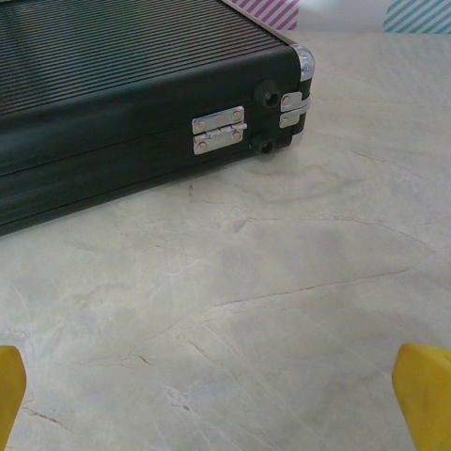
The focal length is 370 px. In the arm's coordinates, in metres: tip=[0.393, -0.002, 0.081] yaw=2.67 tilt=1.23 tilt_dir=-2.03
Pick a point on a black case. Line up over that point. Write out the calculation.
Black case: at (78, 103)
Where the gripper would land: (209, 439)
Gap right in the image ≈ -0.062 m
Gap up in the image ≈ 0.128 m
Image right, in the arm's axes = (cos(yaw), sin(yaw)) = (cos(2.67), sin(2.67)) = (-0.891, 0.454)
Image up, in the arm's axes = (-sin(yaw), cos(yaw)) = (-0.454, -0.891)
Move = gap right * image right + gap up * image up = -0.062 * (-0.891, 0.454) + 0.128 * (-0.454, -0.891) = (-0.003, -0.142) m
New position = tip + move = (0.393, -0.002) + (-0.003, -0.142) = (0.390, -0.144) m
Distance to move = sqrt((-0.003)^2 + (-0.142)^2) = 0.142 m
Lined up before moving (within 0.02 m)? 0.142 >= 0.02, so no
